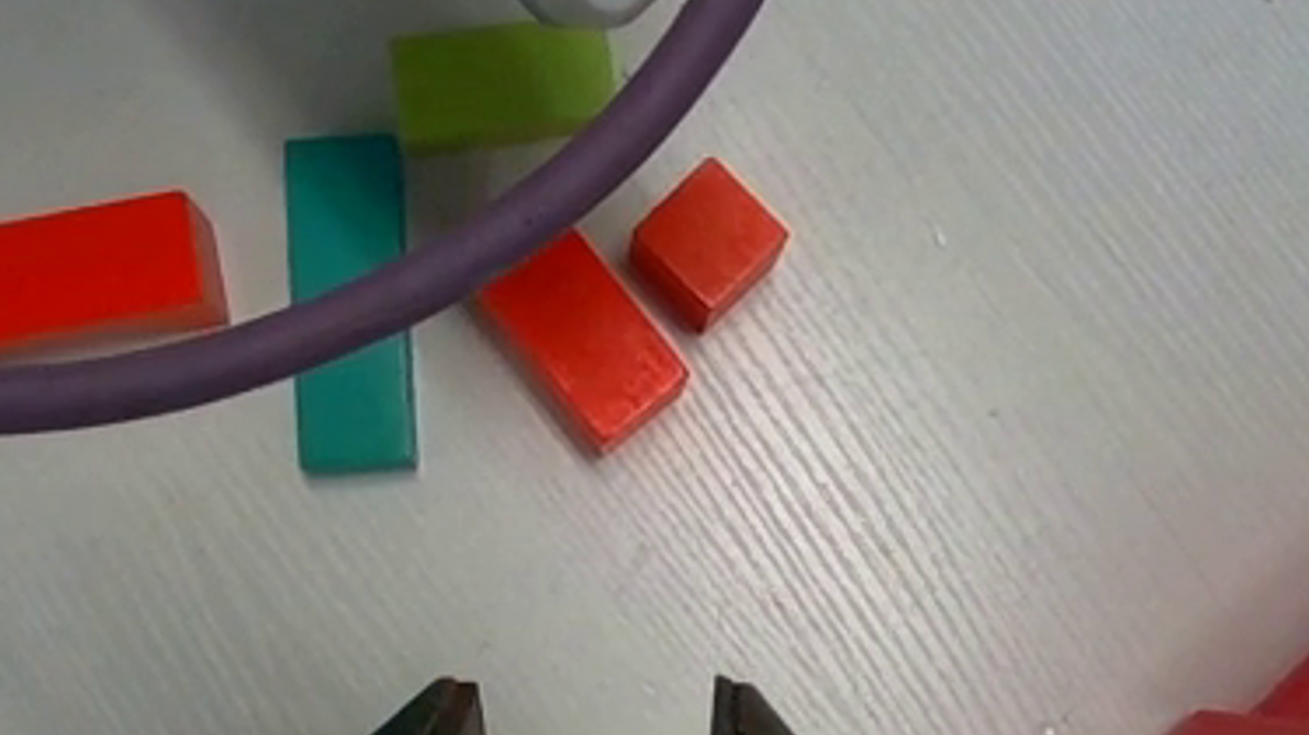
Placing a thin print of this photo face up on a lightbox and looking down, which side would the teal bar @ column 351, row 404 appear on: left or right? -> left
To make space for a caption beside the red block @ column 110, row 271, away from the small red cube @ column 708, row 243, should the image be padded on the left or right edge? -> left
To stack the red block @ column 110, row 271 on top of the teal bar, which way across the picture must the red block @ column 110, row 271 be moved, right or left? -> right
